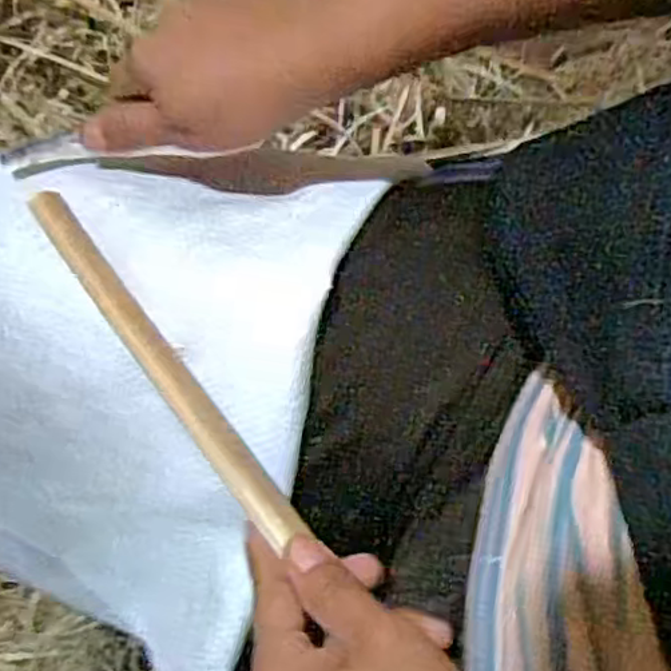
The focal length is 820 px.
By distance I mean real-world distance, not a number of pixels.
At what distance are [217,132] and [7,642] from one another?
1.367 feet

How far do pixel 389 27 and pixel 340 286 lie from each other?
4.28 inches

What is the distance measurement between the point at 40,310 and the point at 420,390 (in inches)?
7.25

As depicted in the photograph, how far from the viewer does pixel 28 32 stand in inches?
24.01

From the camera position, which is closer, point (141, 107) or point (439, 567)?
point (439, 567)

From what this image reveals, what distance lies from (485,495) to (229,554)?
13.7cm

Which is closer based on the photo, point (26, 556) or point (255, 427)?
point (255, 427)

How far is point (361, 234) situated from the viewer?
371 millimetres

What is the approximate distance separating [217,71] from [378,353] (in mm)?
142

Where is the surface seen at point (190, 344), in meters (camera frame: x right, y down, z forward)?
(-0.067, 0.004, 0.374)

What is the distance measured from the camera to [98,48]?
62.3 centimetres

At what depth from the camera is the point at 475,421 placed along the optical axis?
0.35 meters

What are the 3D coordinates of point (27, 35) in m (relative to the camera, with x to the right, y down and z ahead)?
(-0.227, -0.220, 0.611)

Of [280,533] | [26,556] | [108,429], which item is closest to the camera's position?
[280,533]

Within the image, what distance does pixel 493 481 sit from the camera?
330mm

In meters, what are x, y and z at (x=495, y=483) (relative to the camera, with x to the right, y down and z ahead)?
(0.064, 0.060, 0.329)

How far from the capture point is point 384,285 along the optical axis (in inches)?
14.47

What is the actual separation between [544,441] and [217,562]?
18.0 cm

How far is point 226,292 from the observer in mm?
376

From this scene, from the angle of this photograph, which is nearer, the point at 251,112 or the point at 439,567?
the point at 439,567

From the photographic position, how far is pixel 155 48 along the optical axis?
38.1 cm

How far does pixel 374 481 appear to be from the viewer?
346 millimetres

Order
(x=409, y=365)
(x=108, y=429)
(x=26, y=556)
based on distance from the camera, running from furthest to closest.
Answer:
(x=26, y=556) → (x=108, y=429) → (x=409, y=365)
